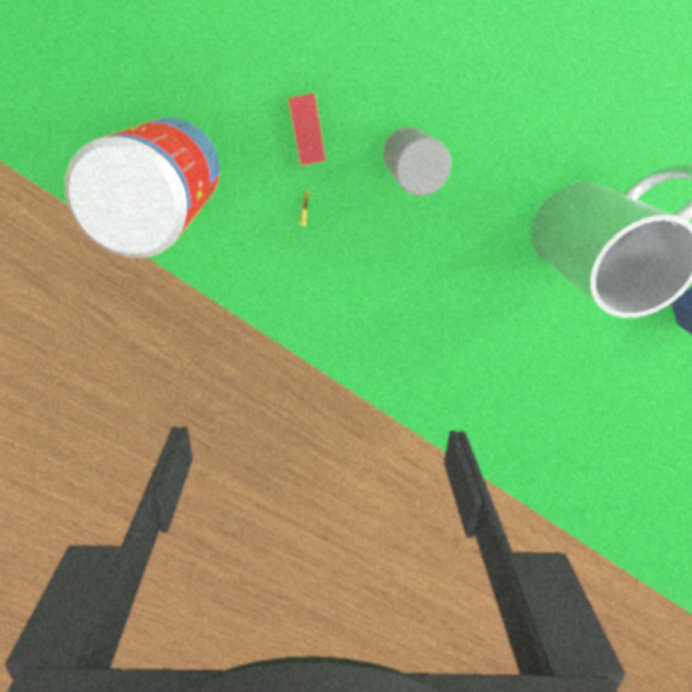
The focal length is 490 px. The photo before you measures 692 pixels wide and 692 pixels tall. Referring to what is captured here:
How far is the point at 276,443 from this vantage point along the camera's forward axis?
1397 millimetres

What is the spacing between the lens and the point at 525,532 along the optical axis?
1.642 metres

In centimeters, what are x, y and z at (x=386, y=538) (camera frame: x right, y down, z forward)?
(13.1, 64.2, 162.4)

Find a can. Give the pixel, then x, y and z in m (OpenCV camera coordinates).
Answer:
[142,185], at (-0.110, -0.087, 0.258)

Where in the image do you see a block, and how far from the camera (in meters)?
[307, 129], 0.353 meters

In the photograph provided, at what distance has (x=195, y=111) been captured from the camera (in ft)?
1.150

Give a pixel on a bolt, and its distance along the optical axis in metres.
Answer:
(304, 211), 0.386 metres

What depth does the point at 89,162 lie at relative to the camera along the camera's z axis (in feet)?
0.822

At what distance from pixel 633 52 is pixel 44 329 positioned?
1.269 metres

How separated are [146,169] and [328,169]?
15.9 centimetres

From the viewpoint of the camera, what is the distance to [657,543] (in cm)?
62.2

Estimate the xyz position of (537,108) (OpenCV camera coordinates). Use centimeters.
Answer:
(13.9, -17.4, 36.6)

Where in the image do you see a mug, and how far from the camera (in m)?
[636,256], 0.381 m

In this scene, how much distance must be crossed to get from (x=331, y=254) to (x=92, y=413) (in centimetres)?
116.1

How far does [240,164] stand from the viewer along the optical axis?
37.1cm

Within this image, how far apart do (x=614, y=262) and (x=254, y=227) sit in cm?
28.8

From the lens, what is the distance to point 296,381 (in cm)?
129.3

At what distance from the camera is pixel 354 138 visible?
1.206 feet

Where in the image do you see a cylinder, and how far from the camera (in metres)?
(416, 161), 0.314 metres
